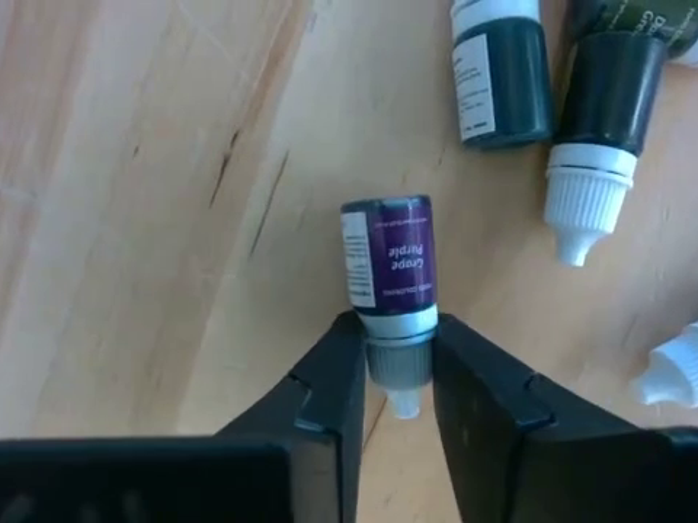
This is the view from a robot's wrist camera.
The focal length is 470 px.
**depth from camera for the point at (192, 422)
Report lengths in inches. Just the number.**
4.4

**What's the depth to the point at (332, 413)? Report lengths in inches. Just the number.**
2.5

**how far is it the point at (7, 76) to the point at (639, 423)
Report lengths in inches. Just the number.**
6.7

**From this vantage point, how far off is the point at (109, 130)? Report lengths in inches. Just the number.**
4.2

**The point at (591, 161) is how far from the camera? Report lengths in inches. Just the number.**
3.7

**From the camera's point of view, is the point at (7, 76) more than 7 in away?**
no

